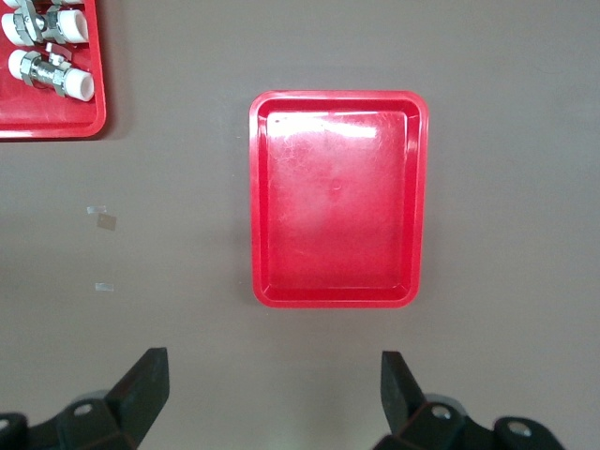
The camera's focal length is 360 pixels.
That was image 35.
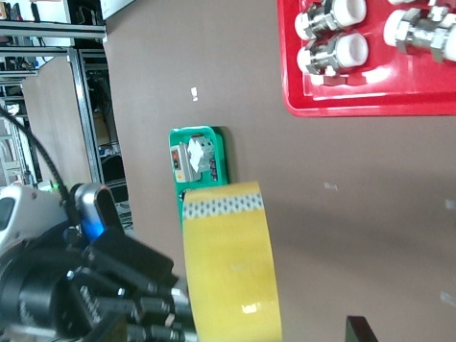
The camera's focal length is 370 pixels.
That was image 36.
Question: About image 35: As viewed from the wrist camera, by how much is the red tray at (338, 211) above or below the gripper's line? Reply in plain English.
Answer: Aligning the fingers with the red tray at (338, 211), as seen in the wrist camera, takes a vertical move of 1.4 inches up.

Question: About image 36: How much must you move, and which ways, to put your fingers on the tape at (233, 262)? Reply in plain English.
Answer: Reaching the tape at (233, 262) means the fingers travel 0.3 inches left, 0.4 inches up and 2.1 inches forward.

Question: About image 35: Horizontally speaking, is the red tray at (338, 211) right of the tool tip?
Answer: Yes

